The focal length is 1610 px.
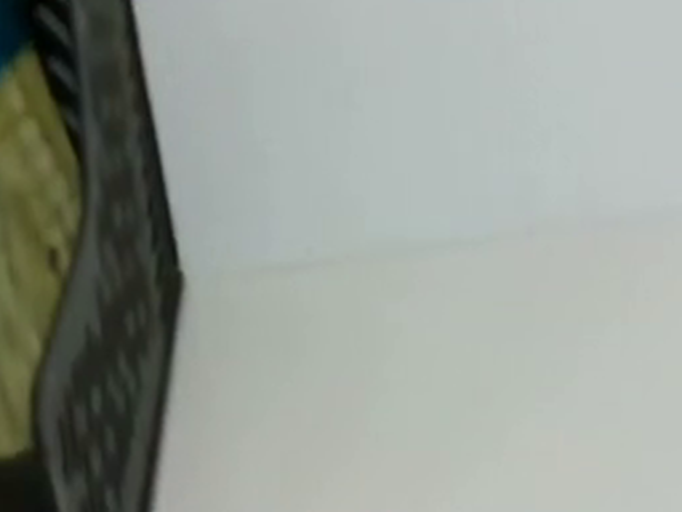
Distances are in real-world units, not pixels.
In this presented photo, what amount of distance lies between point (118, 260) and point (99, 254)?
0.110 feet

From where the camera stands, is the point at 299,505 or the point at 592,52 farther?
the point at 592,52

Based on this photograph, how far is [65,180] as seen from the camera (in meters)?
0.556

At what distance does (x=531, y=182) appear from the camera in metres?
0.626

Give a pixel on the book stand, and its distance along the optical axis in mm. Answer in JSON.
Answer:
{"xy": [102, 318], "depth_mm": 457}

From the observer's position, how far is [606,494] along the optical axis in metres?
0.470

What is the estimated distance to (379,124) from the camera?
2.014ft

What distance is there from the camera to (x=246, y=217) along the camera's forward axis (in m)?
0.630

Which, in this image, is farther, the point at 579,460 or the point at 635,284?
the point at 635,284

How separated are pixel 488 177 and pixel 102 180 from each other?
19.2cm

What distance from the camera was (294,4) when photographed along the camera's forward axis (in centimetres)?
59.3

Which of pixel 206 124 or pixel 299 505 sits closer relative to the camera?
pixel 299 505

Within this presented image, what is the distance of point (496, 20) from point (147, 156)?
133 millimetres

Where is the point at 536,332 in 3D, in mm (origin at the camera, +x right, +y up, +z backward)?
(66, -26, -562)

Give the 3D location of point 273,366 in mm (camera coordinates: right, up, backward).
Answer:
(-23, -38, -564)

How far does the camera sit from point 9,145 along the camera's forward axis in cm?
51.7

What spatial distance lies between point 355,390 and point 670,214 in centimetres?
15.5

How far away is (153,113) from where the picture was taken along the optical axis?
608mm
